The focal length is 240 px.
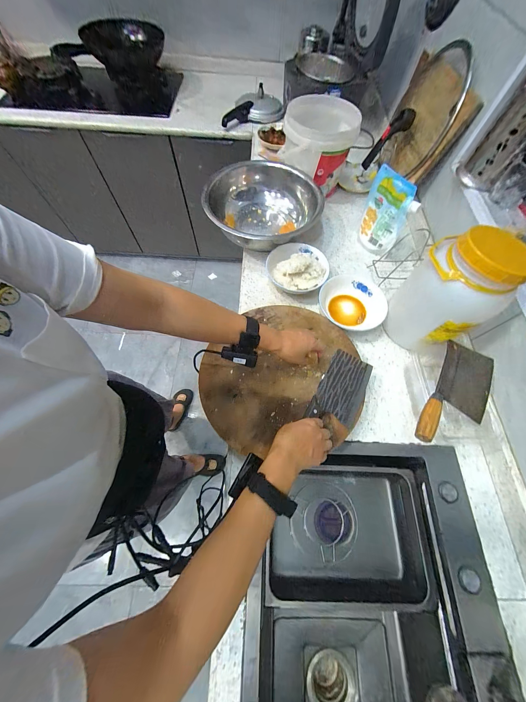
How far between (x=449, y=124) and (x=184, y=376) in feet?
4.76

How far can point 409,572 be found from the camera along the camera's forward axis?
1.652 ft

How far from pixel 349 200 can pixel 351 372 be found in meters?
0.72

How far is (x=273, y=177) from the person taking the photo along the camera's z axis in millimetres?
809

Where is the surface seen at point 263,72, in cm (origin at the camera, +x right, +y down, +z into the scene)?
(0.1, -146.1, 125.4)

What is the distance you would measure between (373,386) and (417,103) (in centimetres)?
87.9

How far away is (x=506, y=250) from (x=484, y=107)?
46.3 cm

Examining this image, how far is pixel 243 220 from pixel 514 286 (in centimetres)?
72.1

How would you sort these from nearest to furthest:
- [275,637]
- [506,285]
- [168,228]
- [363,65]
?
[506,285], [275,637], [363,65], [168,228]

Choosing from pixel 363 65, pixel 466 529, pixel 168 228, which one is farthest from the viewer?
pixel 168 228

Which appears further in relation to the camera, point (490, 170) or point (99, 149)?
point (99, 149)

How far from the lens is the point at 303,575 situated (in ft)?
1.71

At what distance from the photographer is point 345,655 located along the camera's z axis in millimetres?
558

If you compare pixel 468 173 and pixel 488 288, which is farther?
pixel 468 173

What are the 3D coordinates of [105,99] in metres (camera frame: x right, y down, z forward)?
(-0.720, -1.153, 1.097)

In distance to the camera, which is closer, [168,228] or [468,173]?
[468,173]

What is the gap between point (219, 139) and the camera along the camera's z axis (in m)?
1.03

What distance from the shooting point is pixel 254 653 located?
0.41m

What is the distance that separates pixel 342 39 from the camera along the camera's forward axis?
1.01 m

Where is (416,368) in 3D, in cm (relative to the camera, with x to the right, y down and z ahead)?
(39.3, 4.3, 61.1)

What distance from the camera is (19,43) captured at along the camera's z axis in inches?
40.13

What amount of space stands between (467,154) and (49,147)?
1611 millimetres

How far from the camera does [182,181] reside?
47.85 inches
